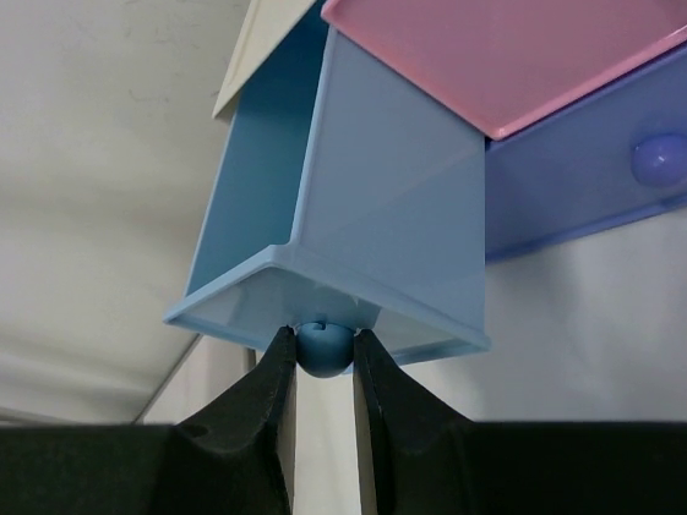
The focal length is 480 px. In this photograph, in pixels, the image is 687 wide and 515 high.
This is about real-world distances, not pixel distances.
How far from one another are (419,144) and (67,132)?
17.23 inches

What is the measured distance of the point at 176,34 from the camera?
0.43 m

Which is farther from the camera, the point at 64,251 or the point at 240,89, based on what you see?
the point at 64,251

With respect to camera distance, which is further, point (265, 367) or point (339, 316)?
point (339, 316)

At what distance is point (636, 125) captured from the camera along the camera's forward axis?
0.16 metres

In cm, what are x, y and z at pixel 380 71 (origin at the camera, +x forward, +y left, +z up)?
(14.7, -1.1, 5.6)

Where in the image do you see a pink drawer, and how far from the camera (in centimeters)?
(512,31), 13.3 centimeters

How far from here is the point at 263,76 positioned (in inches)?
8.35

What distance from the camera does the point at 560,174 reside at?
0.607 feet

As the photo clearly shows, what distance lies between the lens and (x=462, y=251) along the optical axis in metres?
0.15

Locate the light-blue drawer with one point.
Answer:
(345,215)

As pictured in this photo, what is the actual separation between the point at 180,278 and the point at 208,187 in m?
0.14

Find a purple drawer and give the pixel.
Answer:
[604, 186]

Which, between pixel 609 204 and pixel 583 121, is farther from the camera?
pixel 609 204

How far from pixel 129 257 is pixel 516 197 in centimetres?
49.5

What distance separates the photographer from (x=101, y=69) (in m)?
0.43

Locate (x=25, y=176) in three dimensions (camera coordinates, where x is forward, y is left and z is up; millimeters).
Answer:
(482, 323, 82)

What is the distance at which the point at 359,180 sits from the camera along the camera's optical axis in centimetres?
12.7

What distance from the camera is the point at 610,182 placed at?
188 mm

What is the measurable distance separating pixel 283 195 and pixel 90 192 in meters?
0.39
